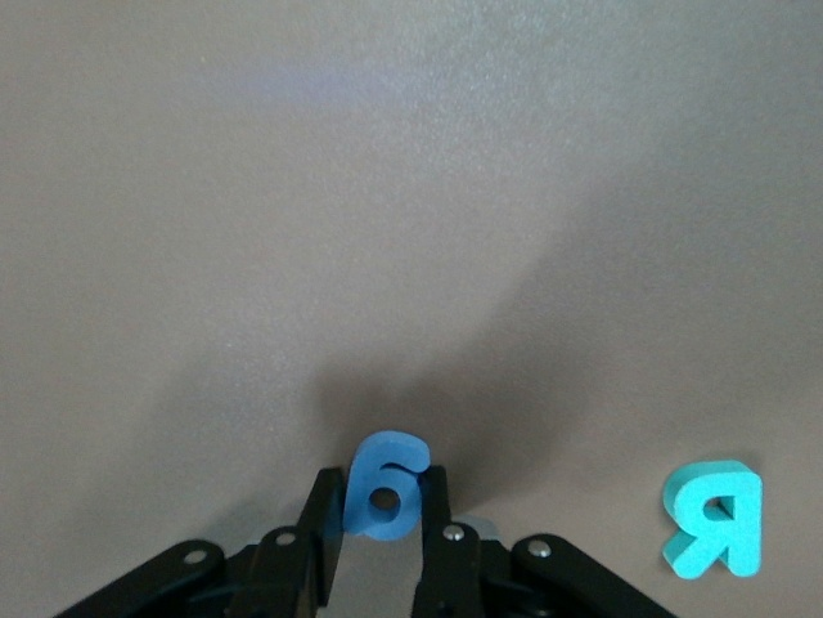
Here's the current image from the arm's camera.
Prompt: Determine the physical width of the teal letter @ [714, 519]. I need it in cm.
Response: 2.6 cm

